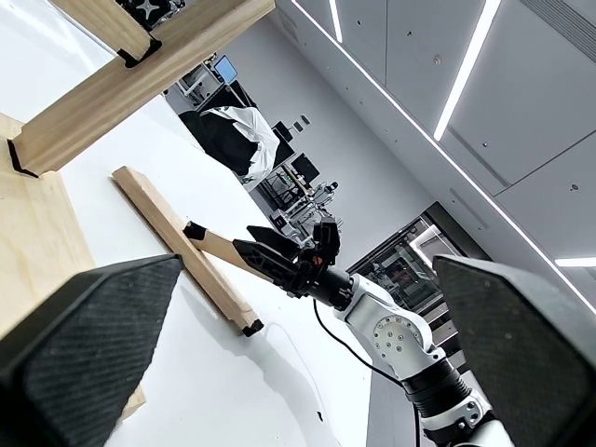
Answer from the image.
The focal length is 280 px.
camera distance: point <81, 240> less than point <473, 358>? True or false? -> false
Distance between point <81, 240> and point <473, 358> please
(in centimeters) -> 23.2 centimeters
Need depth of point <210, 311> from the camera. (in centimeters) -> 30.4 centimeters
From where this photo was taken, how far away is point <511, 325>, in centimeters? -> 5.8 centimeters
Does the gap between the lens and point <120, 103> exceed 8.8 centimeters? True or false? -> true
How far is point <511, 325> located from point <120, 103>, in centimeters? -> 24.8 centimeters
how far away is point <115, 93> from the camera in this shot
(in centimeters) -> 19.5 centimeters
